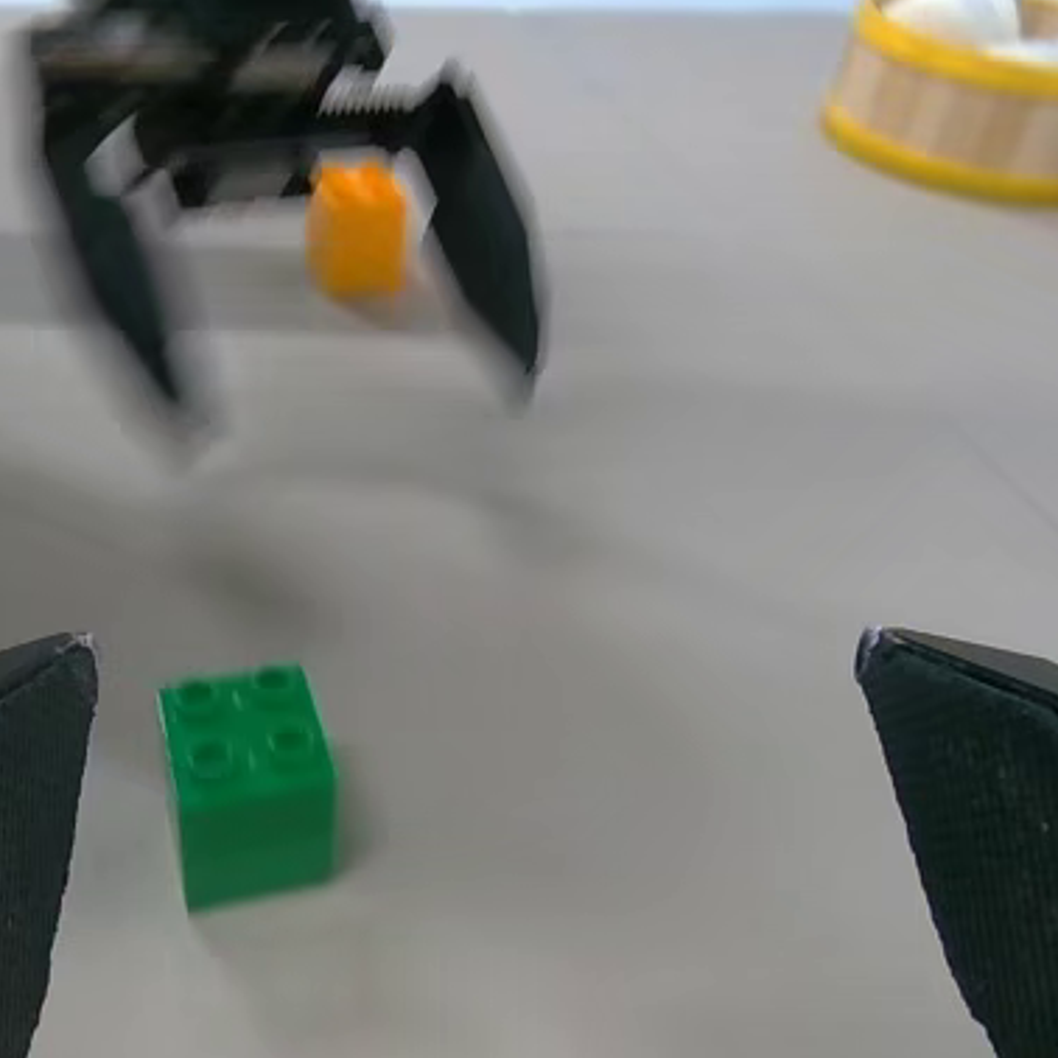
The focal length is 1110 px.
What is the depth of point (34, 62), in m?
0.23
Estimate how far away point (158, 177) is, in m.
0.27
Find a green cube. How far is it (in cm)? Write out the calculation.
Position in the image: (256, 779)
Edge pixels: (238, 676), (267, 890)
Apparent size = sqrt((267 - 238)^2 + (890 - 676)^2) = 216 px
Real size: about 4.3 cm
Distance = focal length * real size / apparent size = 1110 * 4.3 / 216 = 22.1 cm
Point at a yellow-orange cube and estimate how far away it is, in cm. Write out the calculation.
Position in the image: (362, 202)
Edge pixels: (309, 228), (407, 228)
Apparent size = 407 - 309 = 98 px
Real size: about 3.5 cm
Distance = focal length * real size / apparent size = 1110 * 3.5 / 98 = 39.6 cm
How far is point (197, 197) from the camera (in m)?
0.29
